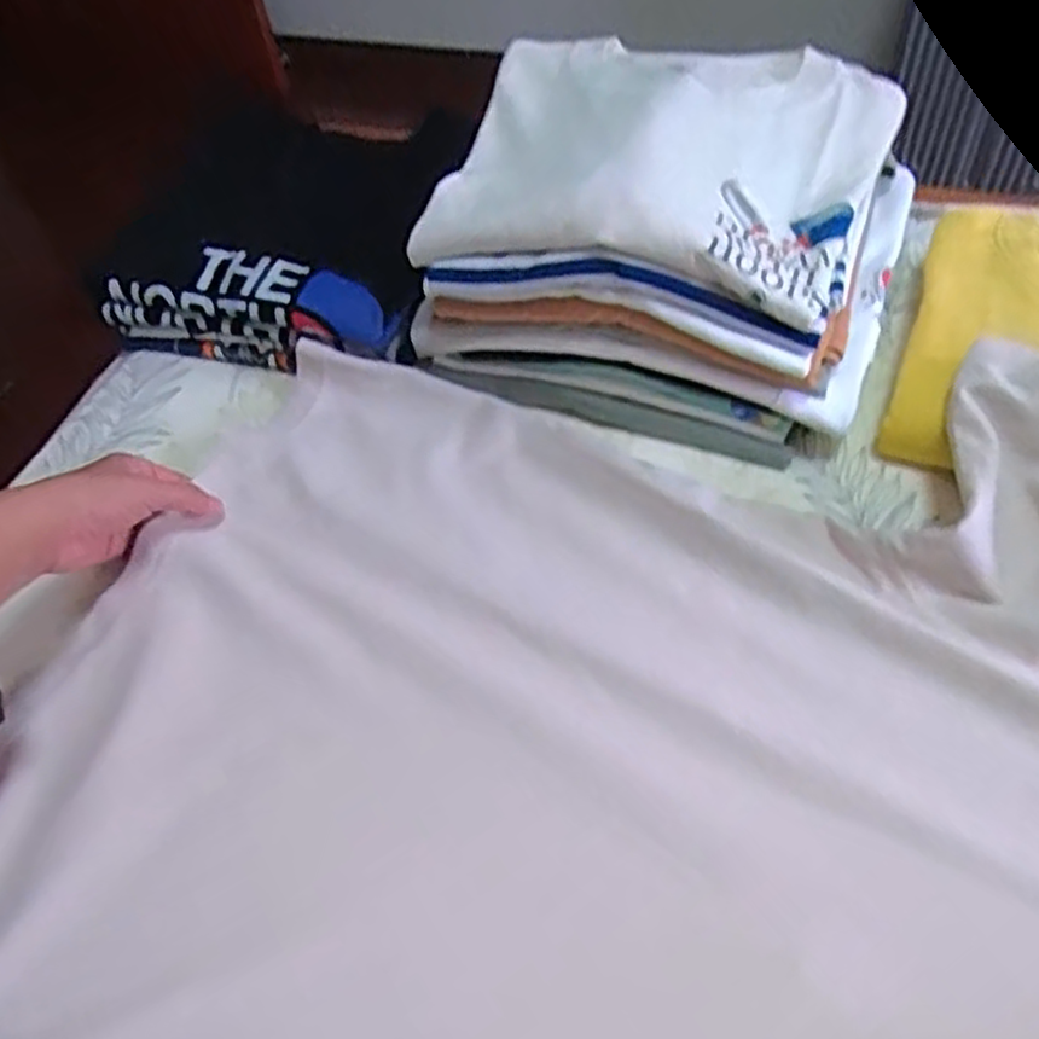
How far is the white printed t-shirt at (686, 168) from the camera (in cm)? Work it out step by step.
Endpoints: (437, 183), (855, 249)
Actual size ≈ 29.4 cm
Size in the image = √((855 - 437)² + (249 - 183)²) = 423 px
Focal length ≈ 870 px
Distance = focal length · actual size / size in the image = 870 · 29.4 / 423 = 60.5 cm
